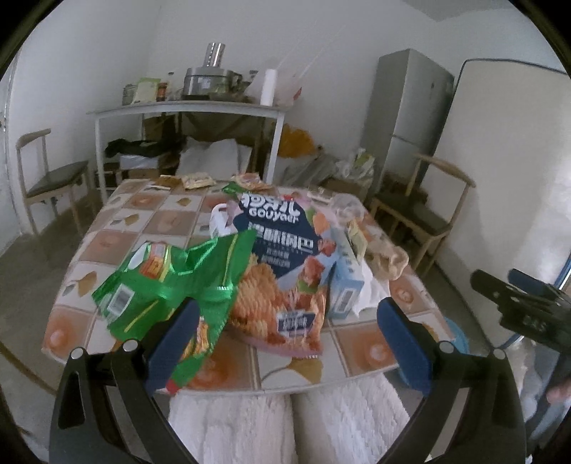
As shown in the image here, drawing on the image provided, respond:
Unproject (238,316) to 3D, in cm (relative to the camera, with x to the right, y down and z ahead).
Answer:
(-4.8, 7.7, 21.1)

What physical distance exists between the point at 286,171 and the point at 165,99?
108.2 cm

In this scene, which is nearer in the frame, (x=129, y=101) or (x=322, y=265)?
(x=322, y=265)

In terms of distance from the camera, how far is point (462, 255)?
3.665ft

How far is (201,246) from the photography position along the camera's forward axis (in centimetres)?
24.2

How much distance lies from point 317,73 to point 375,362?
2.36 meters

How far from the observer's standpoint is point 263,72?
0.83 meters

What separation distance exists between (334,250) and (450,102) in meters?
2.16

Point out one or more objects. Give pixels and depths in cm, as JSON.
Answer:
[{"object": "green bag", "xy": [171, 286], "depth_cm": 24.6}]

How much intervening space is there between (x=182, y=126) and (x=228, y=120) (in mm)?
532

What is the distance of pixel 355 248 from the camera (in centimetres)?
27.6

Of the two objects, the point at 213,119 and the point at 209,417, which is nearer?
the point at 209,417

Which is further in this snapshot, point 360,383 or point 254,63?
point 254,63

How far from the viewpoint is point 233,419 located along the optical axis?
0.15m

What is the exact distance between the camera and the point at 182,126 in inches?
70.74

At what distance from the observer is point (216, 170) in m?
1.45

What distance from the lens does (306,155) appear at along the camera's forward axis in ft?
5.95

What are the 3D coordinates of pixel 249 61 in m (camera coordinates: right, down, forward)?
(-0.355, -1.763, 1.619)
